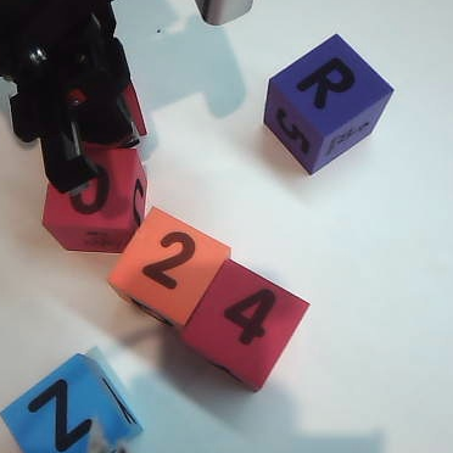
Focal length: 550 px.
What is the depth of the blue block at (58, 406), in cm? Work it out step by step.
Actual size ≈ 4.1 cm
Opposite edges: (40, 381), (87, 446)
Size in pixels = √((87 - 40)² + (446 - 381)²) = 80 px
Depth = focal length × actual size / size in pixels = 550 × 4.1 / 80 = 28.2 cm
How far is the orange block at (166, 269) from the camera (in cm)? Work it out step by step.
Actual size ≈ 5.1 cm
Opposite edges: (145, 307), (191, 227)
Size in pixels = √((191 - 145)² + (307 - 227)²) = 92 px
Depth = focal length × actual size / size in pixels = 550 × 5.1 / 92 = 30.5 cm
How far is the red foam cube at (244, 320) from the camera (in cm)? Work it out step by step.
Actual size ≈ 5.1 cm
Opposite edges: (218, 364), (268, 282)
Size in pixels = √((268 - 218)² + (364 - 282)²) = 96 px
Depth = focal length × actual size / size in pixels = 550 × 5.1 / 96 = 29.2 cm
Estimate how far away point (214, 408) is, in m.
0.325
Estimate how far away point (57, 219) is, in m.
0.312
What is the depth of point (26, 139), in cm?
24.5
